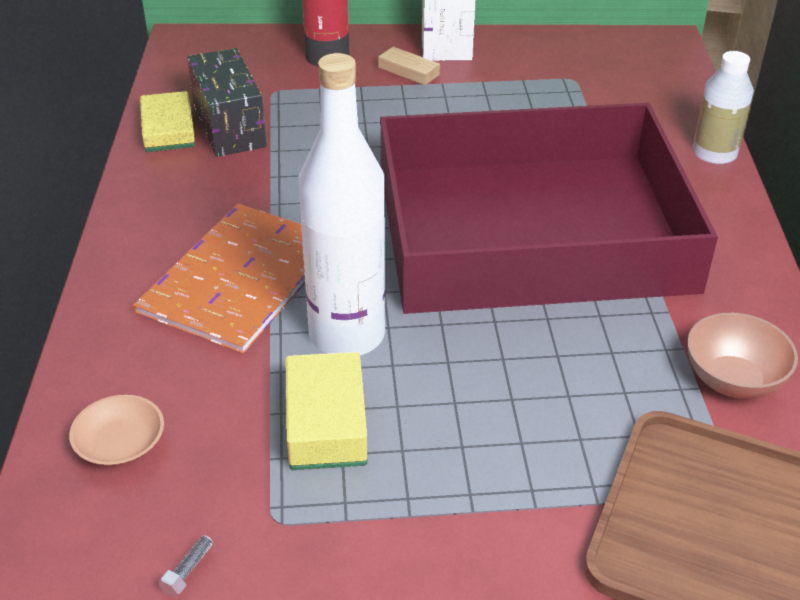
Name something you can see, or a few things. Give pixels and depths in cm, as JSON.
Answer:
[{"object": "bowl", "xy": [741, 355], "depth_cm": 107.6}, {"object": "sponge", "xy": [325, 411], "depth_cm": 97.2}]

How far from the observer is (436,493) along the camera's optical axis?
956mm

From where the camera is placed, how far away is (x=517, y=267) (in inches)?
43.36

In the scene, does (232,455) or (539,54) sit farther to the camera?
(539,54)

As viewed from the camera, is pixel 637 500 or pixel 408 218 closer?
pixel 637 500

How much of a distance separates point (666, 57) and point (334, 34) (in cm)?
45.6

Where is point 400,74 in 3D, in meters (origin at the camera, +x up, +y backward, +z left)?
(0.300, -1.476, -0.001)

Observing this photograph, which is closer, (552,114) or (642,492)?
(642,492)

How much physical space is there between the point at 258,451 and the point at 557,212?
46.2 cm

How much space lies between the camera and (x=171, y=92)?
1.45 metres

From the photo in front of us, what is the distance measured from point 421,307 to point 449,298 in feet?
0.10

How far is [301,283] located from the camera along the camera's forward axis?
1.16 m

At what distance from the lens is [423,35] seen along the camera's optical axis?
1.51 meters

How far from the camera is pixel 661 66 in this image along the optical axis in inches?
59.24

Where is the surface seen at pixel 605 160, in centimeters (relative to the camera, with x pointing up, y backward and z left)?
(16.7, -132.8, -24.6)

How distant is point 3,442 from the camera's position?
188.6 cm

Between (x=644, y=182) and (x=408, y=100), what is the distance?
1.082 ft

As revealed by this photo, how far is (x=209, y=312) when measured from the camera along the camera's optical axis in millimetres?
1113
